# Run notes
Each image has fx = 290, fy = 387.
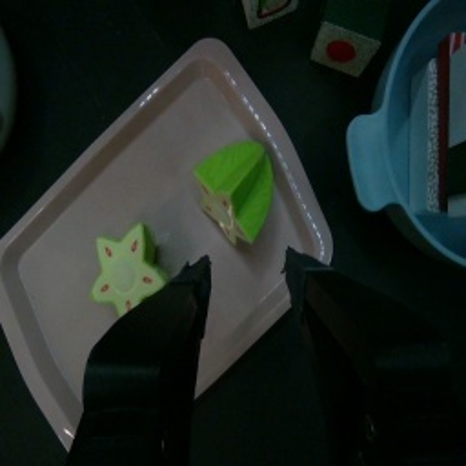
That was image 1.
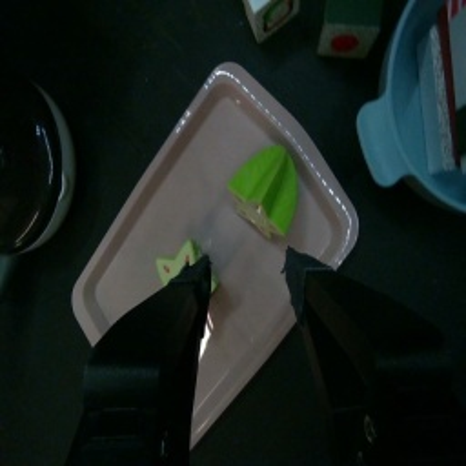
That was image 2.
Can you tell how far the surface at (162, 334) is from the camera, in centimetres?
Approximately 8.0 centimetres
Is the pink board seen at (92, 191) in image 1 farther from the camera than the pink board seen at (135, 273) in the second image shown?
No
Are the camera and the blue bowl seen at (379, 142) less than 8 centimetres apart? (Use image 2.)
No
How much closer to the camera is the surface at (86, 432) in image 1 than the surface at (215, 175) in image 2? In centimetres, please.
17.2 centimetres
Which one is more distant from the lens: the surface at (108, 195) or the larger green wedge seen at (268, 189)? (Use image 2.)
The surface at (108, 195)
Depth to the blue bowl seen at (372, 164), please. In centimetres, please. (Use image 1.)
Approximately 15.1 centimetres
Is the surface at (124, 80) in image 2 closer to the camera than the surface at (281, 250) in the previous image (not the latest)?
No
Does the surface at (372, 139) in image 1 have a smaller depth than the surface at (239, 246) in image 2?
Yes
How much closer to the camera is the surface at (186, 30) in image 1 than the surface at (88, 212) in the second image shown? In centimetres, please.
4.7 centimetres
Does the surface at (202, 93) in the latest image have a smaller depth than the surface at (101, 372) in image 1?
No
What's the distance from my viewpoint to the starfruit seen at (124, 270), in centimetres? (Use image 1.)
Approximately 17.5 centimetres
